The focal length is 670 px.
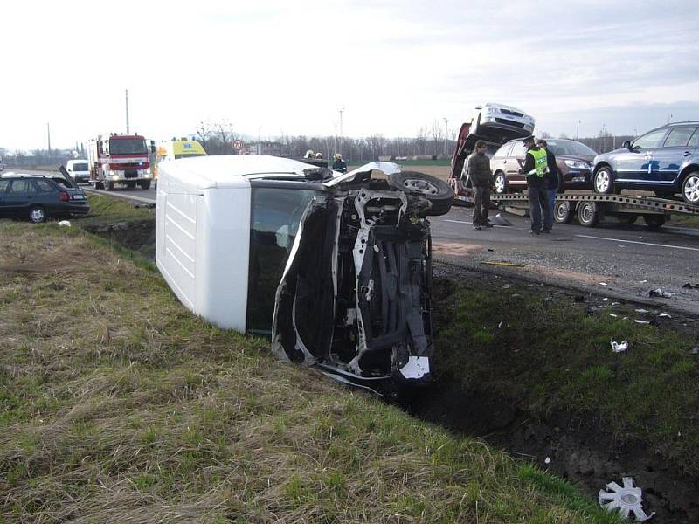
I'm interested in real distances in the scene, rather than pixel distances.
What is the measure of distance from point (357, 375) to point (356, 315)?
1.73 feet

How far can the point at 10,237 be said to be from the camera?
44.4 feet

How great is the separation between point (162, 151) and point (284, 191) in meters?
26.7

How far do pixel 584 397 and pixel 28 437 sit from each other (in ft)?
13.8

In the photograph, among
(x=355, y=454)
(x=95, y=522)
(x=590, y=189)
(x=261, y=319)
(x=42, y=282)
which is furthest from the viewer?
(x=590, y=189)

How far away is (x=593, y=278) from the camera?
8.51 meters

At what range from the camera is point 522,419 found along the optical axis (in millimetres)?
5949

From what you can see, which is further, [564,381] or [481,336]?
[481,336]

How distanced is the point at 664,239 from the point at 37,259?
35.2 ft

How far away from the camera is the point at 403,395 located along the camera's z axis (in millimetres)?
6621

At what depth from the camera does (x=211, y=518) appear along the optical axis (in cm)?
325

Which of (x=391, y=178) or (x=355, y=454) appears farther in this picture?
(x=391, y=178)

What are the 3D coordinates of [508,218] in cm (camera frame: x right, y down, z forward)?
(400, -109, 1703)

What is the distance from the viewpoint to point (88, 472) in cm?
365

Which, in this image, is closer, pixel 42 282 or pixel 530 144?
pixel 42 282

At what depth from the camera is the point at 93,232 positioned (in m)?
16.5

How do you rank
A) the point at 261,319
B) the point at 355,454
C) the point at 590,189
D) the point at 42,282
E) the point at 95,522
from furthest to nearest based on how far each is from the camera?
1. the point at 590,189
2. the point at 42,282
3. the point at 261,319
4. the point at 355,454
5. the point at 95,522

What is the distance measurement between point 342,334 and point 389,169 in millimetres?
1542

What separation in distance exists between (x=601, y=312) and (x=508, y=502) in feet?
12.5

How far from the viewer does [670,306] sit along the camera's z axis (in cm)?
705

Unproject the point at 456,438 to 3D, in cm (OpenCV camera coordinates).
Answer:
(74, 122, 467)

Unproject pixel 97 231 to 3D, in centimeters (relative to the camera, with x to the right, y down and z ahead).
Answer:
(-617, -74, 1650)

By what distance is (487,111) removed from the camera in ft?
58.2
